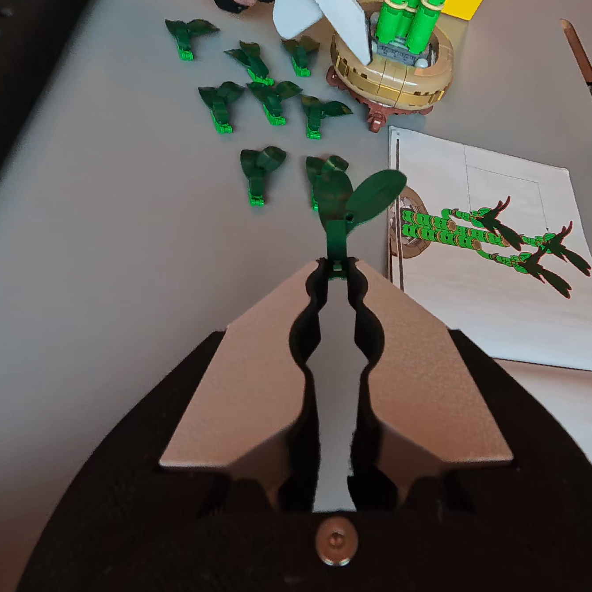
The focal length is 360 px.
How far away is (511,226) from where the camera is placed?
267 millimetres

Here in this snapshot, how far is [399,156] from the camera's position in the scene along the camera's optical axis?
0.283 metres

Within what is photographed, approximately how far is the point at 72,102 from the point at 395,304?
0.904 feet

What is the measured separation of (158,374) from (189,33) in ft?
0.879

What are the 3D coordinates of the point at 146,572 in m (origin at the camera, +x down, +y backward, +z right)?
(0.037, -0.051, -0.019)

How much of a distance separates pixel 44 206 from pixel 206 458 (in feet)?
0.728

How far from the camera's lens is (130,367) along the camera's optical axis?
0.648 ft

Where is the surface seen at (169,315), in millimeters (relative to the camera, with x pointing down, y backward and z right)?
(11, -211, -68)

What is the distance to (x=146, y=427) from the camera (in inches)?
2.97

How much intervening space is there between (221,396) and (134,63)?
30.5 centimetres

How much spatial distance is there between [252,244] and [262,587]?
0.665 feet

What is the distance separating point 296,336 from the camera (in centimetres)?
9.6

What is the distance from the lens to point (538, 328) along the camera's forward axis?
0.225 metres

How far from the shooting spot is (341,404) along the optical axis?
20.0 centimetres

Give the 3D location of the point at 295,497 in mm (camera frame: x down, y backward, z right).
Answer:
(100, -179, 2)

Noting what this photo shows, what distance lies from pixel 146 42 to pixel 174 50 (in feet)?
0.068

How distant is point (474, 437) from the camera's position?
64 millimetres

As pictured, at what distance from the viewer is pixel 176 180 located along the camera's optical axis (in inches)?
9.79
